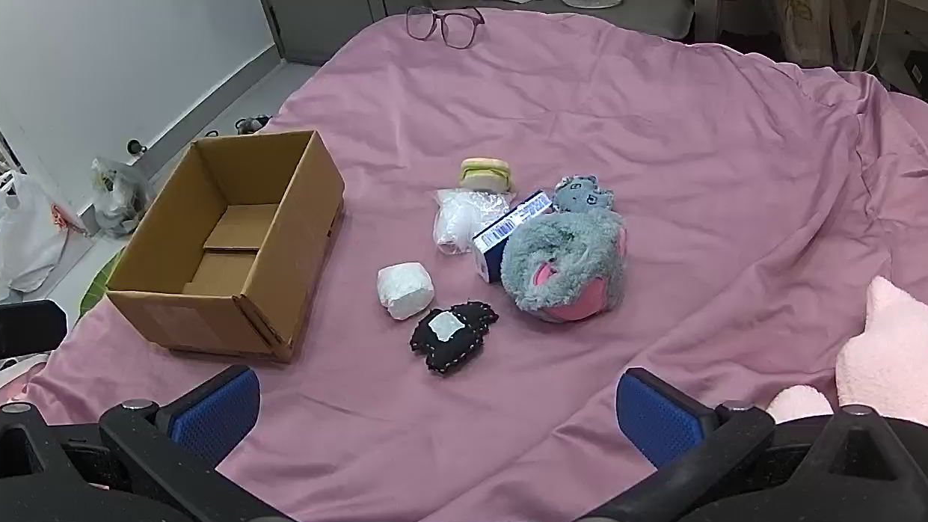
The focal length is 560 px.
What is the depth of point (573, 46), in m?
0.71
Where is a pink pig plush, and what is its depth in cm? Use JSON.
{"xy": [890, 378], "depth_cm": 27.8}
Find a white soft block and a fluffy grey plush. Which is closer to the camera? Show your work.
White soft block: at (404, 287), depth ≈ 45.5 cm
Fluffy grey plush: at (579, 244), depth ≈ 39.5 cm
Comparison: 39.5 < 45.5
Closer: fluffy grey plush
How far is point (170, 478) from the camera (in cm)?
6.5
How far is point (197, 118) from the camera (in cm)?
164.7
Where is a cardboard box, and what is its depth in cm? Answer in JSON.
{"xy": [217, 271], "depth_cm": 55.1}
